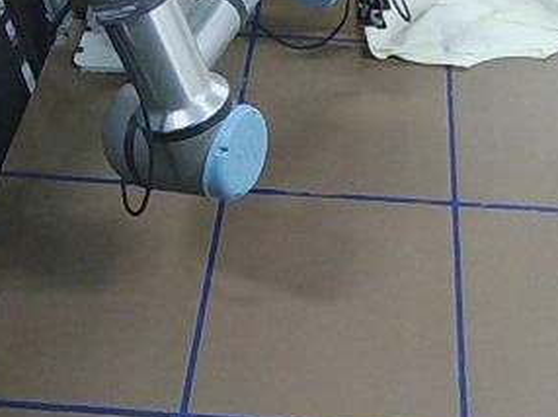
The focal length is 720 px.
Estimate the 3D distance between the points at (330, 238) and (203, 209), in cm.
22.3
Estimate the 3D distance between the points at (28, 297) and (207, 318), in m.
0.286
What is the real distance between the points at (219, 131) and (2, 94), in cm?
73.6
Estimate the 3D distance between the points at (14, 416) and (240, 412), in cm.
31.9
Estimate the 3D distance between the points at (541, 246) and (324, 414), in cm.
45.6
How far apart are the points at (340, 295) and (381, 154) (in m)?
0.297
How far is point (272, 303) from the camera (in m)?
1.123
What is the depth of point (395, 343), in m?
1.086
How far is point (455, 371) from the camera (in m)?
1.059
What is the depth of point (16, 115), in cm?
137.5
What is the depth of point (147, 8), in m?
0.730
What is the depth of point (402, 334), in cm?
109.0
